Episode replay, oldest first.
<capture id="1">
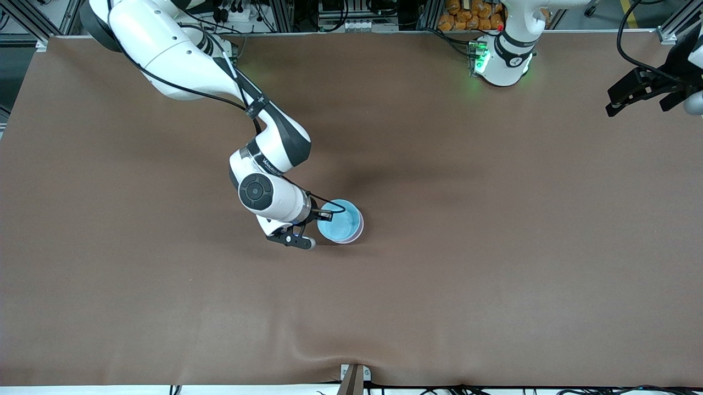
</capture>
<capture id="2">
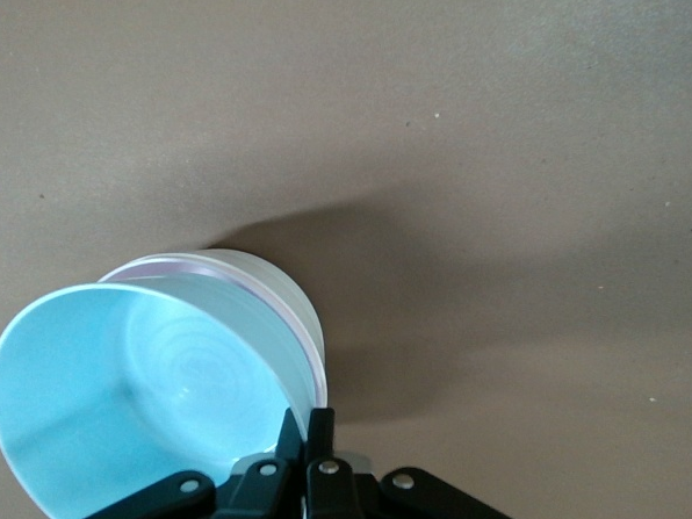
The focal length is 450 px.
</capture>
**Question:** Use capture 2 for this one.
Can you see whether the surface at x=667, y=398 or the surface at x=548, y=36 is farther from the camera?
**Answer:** the surface at x=667, y=398

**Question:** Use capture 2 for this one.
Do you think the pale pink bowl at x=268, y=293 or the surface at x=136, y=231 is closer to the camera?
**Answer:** the pale pink bowl at x=268, y=293

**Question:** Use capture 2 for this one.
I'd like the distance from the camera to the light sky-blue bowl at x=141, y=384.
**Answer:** 0.183 meters

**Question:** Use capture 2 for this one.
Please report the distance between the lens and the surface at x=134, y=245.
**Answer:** 0.234 meters

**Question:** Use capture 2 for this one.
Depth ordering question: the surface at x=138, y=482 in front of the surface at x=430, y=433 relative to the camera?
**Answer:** yes

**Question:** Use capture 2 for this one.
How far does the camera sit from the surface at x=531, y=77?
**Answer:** 0.180 meters

